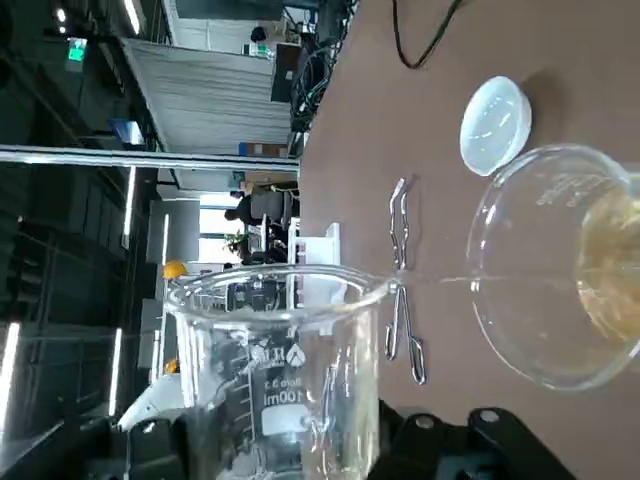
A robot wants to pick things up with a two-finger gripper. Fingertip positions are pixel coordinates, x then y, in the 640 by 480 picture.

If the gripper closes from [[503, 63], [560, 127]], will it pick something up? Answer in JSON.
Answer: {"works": false, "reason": "slips"}

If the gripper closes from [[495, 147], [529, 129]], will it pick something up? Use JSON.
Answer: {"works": false, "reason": "too_narrow"}

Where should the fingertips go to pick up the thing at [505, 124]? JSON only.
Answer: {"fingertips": [[494, 189], [524, 63]]}

